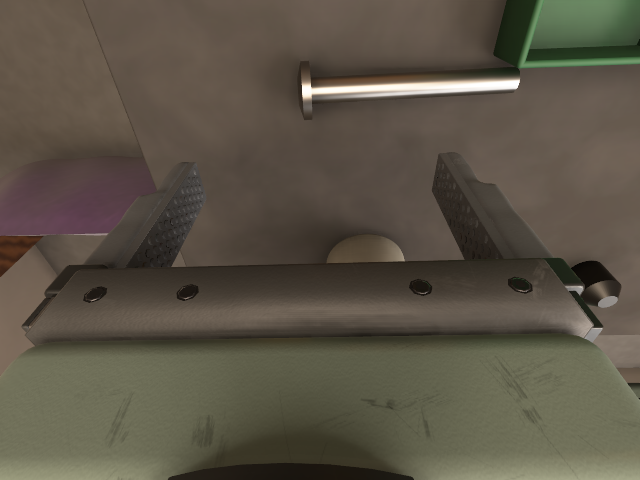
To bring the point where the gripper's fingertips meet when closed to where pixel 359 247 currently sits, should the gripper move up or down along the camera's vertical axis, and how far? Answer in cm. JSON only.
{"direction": "down", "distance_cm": 3.5}

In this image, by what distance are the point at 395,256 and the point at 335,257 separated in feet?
0.129

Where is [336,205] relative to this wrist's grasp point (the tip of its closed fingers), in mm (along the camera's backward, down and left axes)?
(-58, 8, -12)

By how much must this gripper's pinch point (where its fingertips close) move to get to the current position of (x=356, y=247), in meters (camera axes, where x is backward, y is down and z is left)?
(-0.058, 0.035, -0.025)

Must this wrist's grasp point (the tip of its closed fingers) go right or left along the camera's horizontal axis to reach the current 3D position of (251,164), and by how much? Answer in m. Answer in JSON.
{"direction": "left", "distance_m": 0.039}

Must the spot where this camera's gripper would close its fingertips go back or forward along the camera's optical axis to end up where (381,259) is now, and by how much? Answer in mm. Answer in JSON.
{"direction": "forward", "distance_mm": 48}

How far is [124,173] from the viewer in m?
0.802

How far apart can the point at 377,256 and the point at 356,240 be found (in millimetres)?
21

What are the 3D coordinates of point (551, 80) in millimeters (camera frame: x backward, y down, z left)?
(-171, -81, -117)

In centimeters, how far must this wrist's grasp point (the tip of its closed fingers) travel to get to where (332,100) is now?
3.7

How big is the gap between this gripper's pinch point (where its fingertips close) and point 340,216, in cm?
6.7

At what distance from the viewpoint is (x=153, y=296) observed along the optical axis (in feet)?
0.241

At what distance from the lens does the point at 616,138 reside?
18.9 cm

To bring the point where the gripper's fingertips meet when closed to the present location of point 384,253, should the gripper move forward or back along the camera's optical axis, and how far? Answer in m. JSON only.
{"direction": "forward", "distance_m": 0.054}

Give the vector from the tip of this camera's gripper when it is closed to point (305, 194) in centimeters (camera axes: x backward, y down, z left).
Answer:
(-5.3, 0.1, 0.8)

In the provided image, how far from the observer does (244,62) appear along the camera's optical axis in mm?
167

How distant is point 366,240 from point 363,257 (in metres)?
0.017

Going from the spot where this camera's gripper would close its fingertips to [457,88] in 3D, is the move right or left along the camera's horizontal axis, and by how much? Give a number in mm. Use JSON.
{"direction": "right", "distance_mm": 67}

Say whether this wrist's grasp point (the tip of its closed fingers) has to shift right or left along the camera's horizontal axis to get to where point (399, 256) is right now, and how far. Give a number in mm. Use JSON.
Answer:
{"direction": "right", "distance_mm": 54}

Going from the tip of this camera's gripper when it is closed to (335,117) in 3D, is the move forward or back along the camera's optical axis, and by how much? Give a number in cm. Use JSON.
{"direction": "forward", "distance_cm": 2.2}
